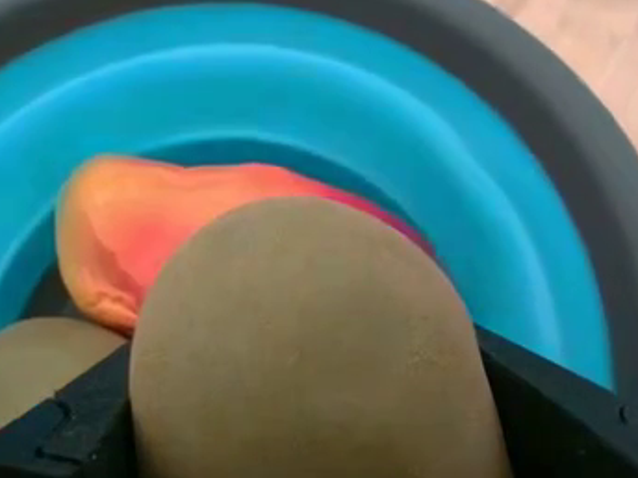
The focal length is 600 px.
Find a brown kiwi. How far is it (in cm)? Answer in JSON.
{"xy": [321, 447], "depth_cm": 6.9}
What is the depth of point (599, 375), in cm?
10.9
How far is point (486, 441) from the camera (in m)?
0.07
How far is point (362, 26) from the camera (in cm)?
14.9
